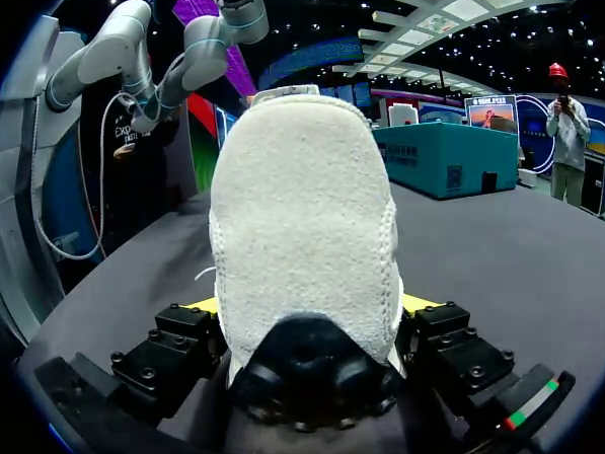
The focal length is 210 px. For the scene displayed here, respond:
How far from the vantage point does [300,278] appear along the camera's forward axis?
59 millimetres

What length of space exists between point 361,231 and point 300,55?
766.5 centimetres

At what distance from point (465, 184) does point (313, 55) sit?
7365 mm

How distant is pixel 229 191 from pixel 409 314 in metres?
0.085

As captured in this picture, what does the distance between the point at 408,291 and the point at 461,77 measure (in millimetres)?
9528

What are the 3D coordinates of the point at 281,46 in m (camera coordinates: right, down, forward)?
(-0.795, -5.922, 5.200)

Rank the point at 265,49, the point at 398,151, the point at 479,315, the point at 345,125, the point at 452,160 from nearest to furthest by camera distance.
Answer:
the point at 345,125 → the point at 479,315 → the point at 452,160 → the point at 398,151 → the point at 265,49

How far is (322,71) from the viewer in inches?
233.25

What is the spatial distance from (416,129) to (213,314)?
44.7cm

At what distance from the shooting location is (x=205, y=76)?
34.6cm

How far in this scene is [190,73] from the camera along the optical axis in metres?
0.321

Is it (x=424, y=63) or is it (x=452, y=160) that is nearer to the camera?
(x=452, y=160)

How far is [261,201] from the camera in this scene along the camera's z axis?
0.060 meters

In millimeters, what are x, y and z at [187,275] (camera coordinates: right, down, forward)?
(-125, 53, 207)

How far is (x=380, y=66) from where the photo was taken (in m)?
5.745

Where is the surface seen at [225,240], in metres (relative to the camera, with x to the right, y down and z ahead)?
(-0.024, 0.004, 0.063)

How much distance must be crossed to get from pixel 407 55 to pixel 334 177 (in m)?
8.444

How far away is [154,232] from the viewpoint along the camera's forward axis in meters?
0.359

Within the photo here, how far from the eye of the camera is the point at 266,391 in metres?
0.045

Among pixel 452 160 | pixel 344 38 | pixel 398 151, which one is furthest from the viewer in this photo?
pixel 344 38

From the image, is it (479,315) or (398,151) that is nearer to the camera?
(479,315)

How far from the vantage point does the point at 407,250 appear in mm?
203
